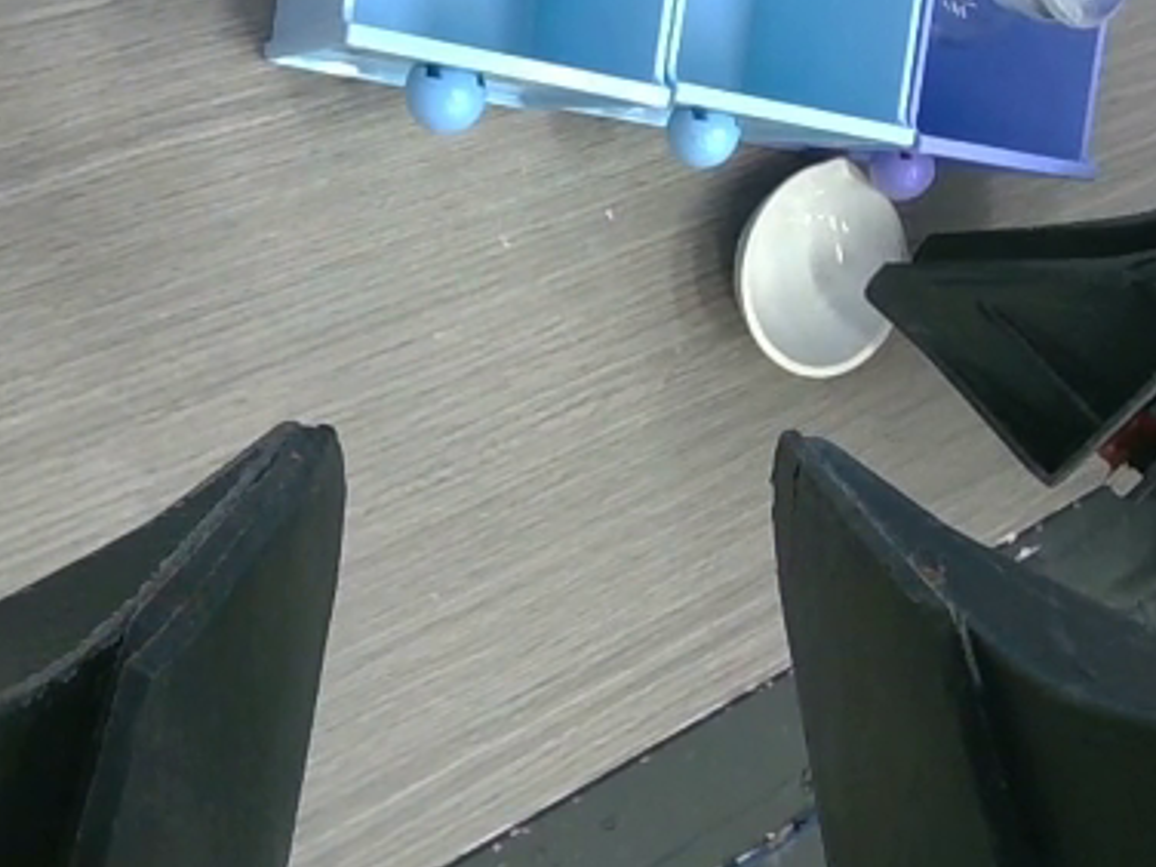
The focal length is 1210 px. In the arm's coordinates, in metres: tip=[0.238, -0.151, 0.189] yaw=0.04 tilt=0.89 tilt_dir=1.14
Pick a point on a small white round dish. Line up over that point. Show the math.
Small white round dish: at (828, 229)
Spot straight below the gripper: (214, 299)
Offset right in the image ≈ 0.186 m
Offset up in the image ≈ 0.013 m
Image right, in the arm's axes = (cos(yaw), sin(yaw)) = (cos(0.04), sin(0.04)) = (0.999, 0.040)
Image up, in the arm's axes = (-sin(yaw), cos(yaw)) = (-0.040, 0.999)
Move = offset right · image right + offset up · image up = 0.186 · (0.999, 0.040) + 0.013 · (-0.040, 0.999) = (0.185, 0.020) m
Goal = tip + move = (0.238, -0.151) + (0.185, 0.020) = (0.423, -0.131) m
Length of the move = √(0.185² + 0.020²) = 0.186 m
Lined up before the move (within 0.02 m)? 0.186 ≥ 0.02, so no
